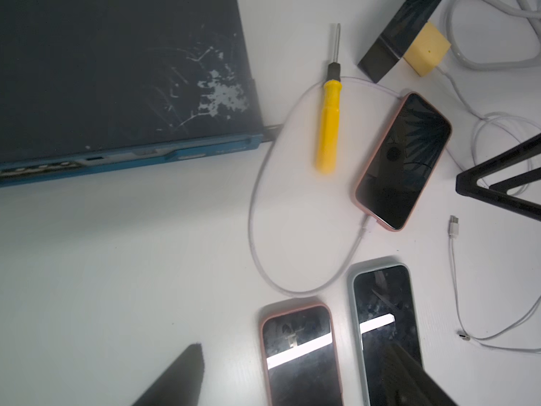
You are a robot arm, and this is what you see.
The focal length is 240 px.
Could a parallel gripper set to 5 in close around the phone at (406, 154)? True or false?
true
